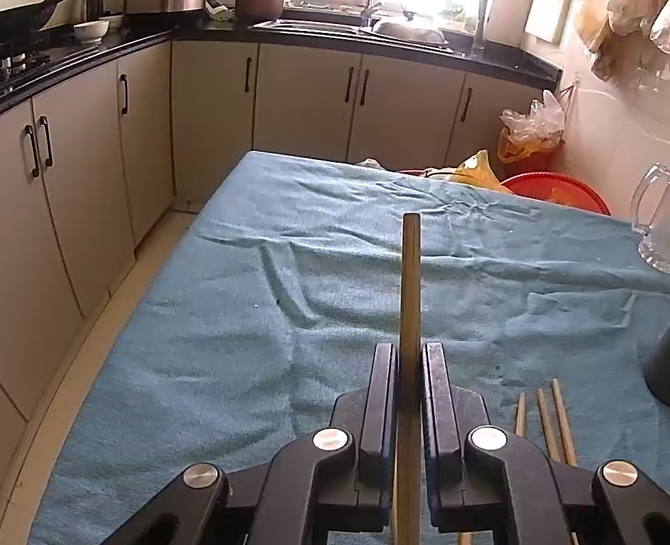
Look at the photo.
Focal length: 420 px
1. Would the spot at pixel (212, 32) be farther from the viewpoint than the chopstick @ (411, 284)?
Yep.
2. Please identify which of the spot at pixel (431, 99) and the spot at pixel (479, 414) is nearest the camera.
spot at pixel (479, 414)
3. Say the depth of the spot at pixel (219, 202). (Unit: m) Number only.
0.476
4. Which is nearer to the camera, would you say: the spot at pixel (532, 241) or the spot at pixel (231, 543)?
spot at pixel (231, 543)
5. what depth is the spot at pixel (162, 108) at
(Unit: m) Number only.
1.433
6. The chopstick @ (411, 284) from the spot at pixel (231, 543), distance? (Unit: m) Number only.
0.088
